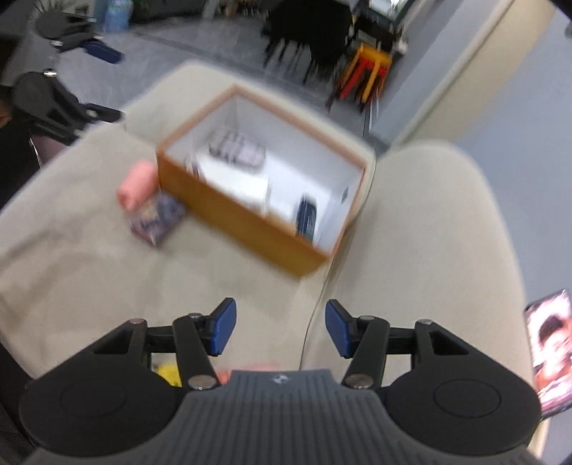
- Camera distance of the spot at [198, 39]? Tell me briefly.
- I'd estimate 198.1 cm.
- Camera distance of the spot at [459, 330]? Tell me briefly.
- I'd estimate 24.2 cm.
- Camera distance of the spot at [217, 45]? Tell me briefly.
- I'd estimate 201.2 cm.
